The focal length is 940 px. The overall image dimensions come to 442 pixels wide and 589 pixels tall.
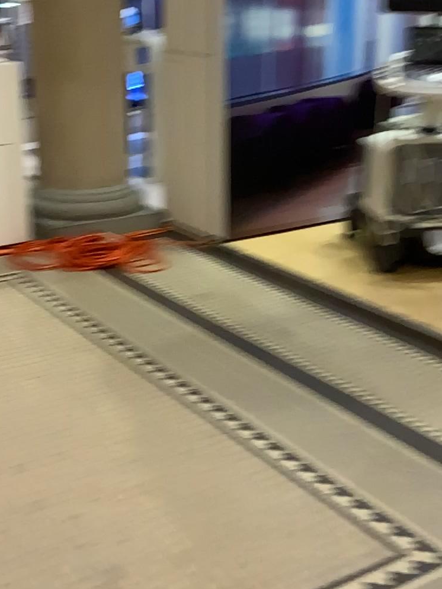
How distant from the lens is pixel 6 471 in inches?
112

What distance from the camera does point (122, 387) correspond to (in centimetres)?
343

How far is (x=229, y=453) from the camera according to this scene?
116 inches

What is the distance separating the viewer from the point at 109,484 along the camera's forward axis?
2.79 metres

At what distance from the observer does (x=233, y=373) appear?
353 cm

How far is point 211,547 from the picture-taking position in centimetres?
249

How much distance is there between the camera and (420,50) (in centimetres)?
439

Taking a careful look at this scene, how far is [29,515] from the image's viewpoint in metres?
2.63
